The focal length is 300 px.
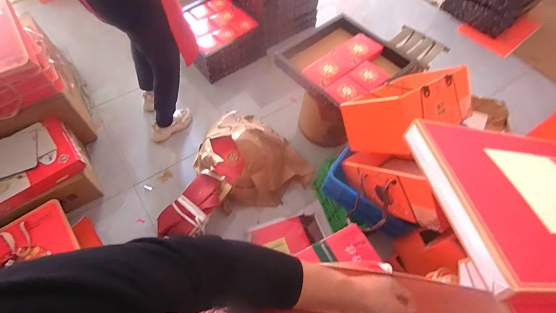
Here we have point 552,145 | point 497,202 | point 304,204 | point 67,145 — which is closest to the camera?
point 497,202

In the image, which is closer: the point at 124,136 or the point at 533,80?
the point at 124,136

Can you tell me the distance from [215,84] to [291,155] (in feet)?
2.364

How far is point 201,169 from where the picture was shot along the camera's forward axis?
1.327m

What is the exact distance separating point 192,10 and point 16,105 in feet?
3.801

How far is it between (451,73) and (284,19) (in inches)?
44.54

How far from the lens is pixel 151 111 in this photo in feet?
5.241

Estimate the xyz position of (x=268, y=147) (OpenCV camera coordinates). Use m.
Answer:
(-0.046, -0.039, 1.357)

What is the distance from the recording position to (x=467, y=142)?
850 mm

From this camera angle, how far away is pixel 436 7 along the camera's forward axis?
2299 mm

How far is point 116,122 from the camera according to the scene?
1.612 m

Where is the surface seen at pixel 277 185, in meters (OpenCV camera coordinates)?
(-0.008, 0.139, 1.398)

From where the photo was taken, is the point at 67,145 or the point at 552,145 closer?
the point at 552,145

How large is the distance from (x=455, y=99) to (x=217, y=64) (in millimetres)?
1184

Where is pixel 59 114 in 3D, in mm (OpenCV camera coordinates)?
(-1017, -197, 1298)

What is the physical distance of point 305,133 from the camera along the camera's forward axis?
1.620 metres

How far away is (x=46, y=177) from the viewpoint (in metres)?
1.150

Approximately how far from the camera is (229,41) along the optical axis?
5.499 feet

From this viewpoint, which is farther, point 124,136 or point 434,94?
point 124,136

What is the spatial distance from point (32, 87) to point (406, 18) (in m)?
2.385

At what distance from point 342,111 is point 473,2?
5.531 feet

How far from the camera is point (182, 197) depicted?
1.214 metres

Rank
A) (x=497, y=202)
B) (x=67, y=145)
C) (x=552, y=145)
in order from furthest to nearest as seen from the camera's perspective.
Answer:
(x=67, y=145)
(x=552, y=145)
(x=497, y=202)
